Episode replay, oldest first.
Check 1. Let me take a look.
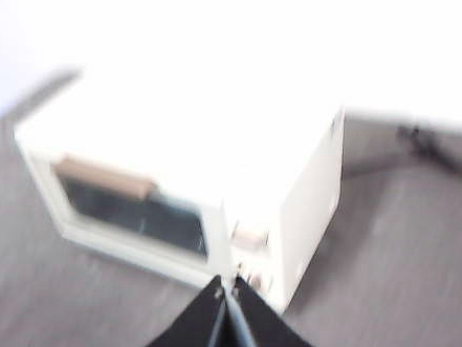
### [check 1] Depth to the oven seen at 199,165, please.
~49.1 centimetres

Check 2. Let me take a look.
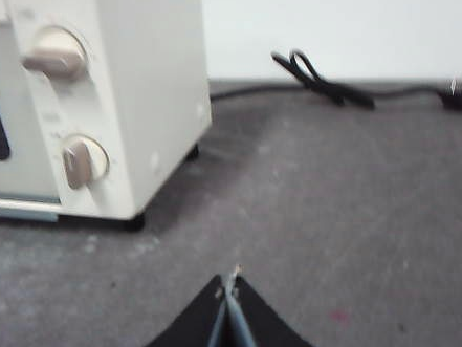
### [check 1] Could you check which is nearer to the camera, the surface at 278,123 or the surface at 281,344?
the surface at 281,344

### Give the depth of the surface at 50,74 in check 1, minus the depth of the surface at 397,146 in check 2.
66.8 centimetres

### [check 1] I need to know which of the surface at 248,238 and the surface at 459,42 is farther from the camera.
the surface at 459,42

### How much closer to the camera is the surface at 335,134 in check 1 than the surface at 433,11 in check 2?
11.4 centimetres

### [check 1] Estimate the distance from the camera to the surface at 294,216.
~49.7 centimetres

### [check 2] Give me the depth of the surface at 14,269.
~36.1 centimetres

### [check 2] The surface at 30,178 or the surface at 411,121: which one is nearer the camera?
the surface at 30,178

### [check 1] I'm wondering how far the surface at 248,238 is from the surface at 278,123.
~14.3 centimetres

